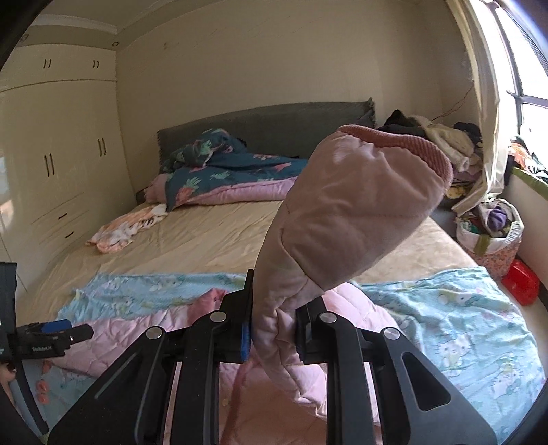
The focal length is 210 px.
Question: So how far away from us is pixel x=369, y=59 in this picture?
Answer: 1.45m from the camera.

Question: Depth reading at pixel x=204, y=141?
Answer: Estimated at 1.28m.

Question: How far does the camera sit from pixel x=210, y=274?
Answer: The camera is 0.55m from pixel x=210, y=274.

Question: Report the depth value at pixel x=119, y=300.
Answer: Roughly 0.47m.

